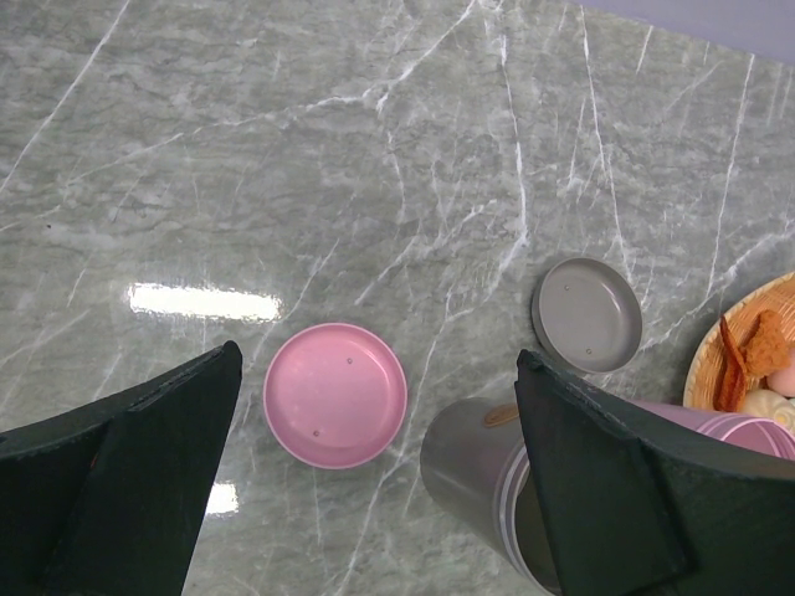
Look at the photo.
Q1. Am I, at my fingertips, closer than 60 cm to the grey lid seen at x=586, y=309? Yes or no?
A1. yes

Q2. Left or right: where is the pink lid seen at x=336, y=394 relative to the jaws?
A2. left

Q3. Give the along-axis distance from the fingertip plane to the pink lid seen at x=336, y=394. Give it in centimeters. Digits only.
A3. 11.2

